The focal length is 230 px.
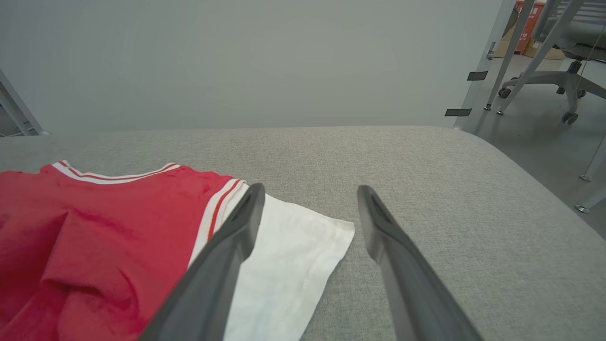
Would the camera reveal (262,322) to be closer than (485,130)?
Yes

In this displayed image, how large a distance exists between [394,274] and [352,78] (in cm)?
54.6

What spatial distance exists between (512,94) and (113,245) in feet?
5.94

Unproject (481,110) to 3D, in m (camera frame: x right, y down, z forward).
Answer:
(1.060, -0.349, 1.348)

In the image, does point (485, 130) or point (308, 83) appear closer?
point (308, 83)

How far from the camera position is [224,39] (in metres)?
0.50

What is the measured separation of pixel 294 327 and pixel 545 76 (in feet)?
6.43

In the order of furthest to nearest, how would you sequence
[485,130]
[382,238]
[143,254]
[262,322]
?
1. [485,130]
2. [143,254]
3. [262,322]
4. [382,238]

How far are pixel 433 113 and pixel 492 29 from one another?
0.21 metres

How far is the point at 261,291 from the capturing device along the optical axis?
16.1 centimetres

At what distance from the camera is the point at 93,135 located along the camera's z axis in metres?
0.36

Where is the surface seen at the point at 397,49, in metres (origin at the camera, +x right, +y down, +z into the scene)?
(0.210, -0.264, 0.507)

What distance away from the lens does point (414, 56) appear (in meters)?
0.51

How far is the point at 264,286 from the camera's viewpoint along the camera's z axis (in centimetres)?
16.4

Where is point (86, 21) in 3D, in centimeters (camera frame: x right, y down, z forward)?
(-46.5, -32.0, 47.3)

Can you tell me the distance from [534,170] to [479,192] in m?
1.00

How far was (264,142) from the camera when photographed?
33.7 cm

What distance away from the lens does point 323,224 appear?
7.92 inches

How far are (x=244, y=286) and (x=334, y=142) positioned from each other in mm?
227

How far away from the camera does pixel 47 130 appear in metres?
0.65

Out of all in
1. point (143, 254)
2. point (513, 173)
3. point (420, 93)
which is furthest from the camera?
point (420, 93)

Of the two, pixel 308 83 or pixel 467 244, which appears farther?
pixel 308 83

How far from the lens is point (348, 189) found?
24.6cm
